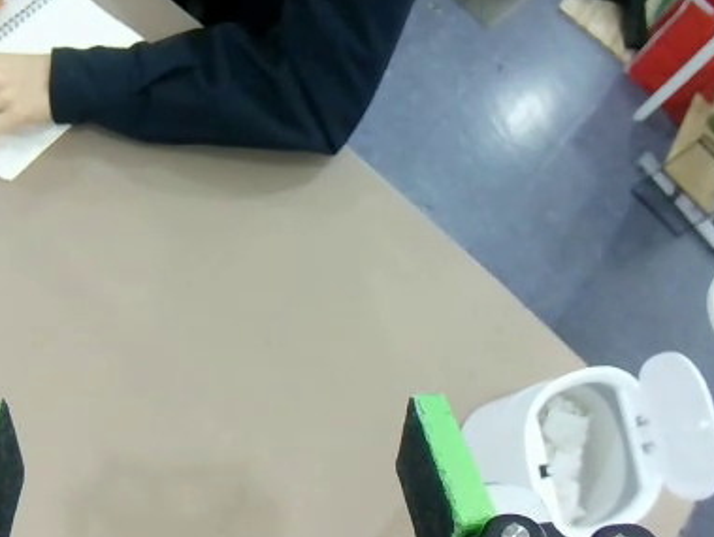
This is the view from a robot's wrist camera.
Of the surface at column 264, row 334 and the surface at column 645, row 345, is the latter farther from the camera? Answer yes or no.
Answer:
Yes.
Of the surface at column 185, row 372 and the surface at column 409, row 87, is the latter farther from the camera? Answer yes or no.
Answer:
Yes.
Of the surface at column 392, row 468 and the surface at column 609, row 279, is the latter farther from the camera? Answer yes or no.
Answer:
Yes.
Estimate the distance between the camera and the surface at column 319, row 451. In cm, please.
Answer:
58.4 cm.
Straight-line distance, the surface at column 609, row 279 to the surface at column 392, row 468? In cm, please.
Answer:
140.3 cm.
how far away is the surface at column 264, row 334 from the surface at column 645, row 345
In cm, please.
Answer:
148.4 cm.
